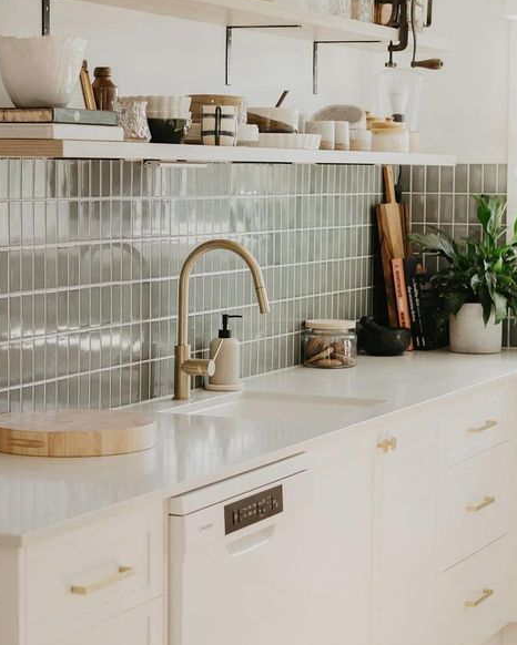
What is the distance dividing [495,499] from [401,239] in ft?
3.53

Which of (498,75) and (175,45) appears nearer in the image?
(175,45)

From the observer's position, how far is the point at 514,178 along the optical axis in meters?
5.05

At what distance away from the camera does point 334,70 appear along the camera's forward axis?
4664 millimetres

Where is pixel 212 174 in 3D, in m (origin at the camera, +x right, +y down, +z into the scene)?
(-0.12, -0.40, 3.92)

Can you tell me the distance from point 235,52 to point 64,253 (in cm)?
101

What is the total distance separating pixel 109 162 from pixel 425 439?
44.0 inches

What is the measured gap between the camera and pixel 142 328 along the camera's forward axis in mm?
3609

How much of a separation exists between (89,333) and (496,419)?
1.46 m

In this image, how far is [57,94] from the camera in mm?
2896

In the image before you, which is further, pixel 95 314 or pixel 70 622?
pixel 95 314

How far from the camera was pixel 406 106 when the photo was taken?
4409mm

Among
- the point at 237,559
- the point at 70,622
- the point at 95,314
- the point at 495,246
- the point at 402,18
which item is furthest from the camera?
the point at 495,246

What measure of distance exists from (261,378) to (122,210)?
82cm

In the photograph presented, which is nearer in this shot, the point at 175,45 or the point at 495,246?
the point at 175,45

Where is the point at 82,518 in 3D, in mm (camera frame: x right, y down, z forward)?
(-287, 319, 2366)

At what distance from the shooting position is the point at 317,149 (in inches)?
149

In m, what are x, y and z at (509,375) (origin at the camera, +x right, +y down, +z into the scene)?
(0.75, 0.16, 4.36)

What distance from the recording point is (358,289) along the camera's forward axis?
4.83 metres

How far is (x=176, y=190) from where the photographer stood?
12.3 feet

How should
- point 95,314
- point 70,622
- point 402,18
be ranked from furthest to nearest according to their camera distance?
point 402,18, point 95,314, point 70,622

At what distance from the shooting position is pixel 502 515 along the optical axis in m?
4.43

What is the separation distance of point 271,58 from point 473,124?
1127 mm
